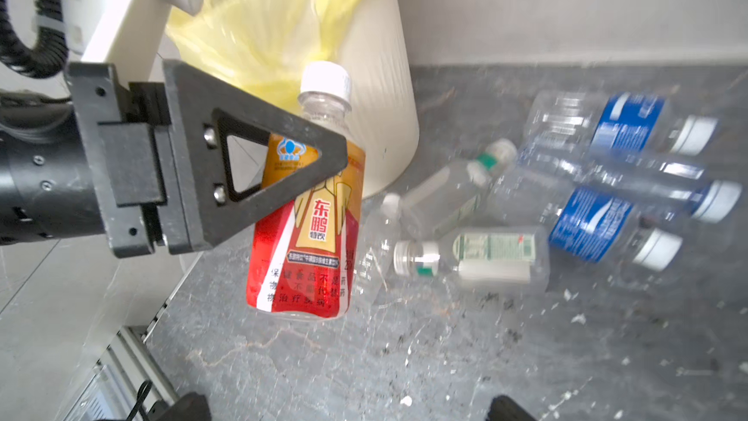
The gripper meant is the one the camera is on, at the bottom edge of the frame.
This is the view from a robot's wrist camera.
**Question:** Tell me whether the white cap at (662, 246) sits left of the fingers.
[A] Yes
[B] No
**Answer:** [B] No

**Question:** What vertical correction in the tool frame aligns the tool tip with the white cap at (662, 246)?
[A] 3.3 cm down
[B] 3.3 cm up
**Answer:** [A] 3.3 cm down

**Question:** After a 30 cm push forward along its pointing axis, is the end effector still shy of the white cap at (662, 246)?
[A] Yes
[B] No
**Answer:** [B] No

